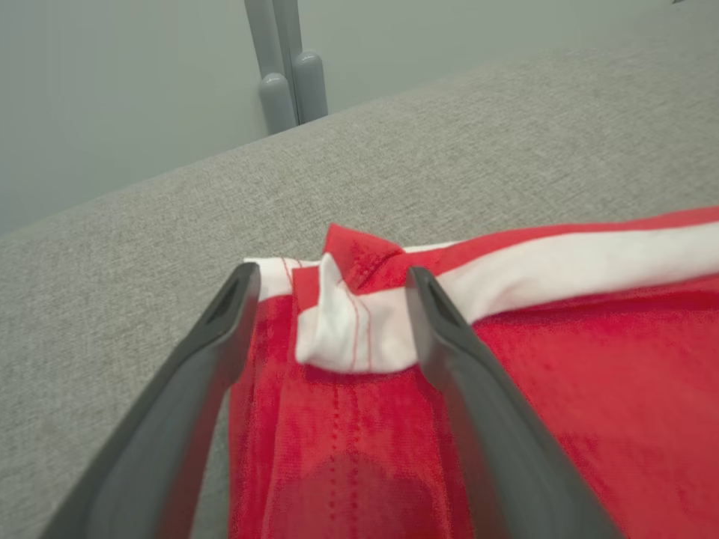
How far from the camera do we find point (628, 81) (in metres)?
0.200

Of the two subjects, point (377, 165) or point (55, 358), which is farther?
point (377, 165)

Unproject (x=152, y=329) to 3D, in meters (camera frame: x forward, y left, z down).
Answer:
(0.110, 0.065, 0.019)

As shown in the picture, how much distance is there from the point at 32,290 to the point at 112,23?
30.8 centimetres

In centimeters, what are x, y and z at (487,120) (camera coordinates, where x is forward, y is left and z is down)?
(17.9, -6.0, -7.2)

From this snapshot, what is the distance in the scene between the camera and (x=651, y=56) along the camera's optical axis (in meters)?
0.219

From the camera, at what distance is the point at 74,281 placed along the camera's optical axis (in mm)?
121

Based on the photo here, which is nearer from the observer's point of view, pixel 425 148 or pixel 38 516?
pixel 38 516

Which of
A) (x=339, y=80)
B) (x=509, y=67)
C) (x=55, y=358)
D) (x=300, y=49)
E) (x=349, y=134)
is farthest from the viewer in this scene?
(x=339, y=80)

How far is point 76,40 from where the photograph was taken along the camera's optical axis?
28.5 cm

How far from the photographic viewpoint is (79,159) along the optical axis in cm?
35.7

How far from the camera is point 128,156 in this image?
1.267ft

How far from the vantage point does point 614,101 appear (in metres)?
0.187

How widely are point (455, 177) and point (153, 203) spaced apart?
0.418 ft

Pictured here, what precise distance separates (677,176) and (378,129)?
4.85 inches

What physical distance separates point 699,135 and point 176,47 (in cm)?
41.0

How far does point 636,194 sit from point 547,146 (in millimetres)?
39

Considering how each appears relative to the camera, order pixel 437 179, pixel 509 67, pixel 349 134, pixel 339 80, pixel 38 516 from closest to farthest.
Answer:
pixel 38 516, pixel 437 179, pixel 349 134, pixel 509 67, pixel 339 80

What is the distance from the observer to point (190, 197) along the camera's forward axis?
150mm

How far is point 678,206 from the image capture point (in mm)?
142

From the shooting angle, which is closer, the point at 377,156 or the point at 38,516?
the point at 38,516

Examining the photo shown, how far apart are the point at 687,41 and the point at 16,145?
1.799 ft

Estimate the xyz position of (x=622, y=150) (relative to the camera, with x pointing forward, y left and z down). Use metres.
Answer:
(0.162, -0.111, -0.051)
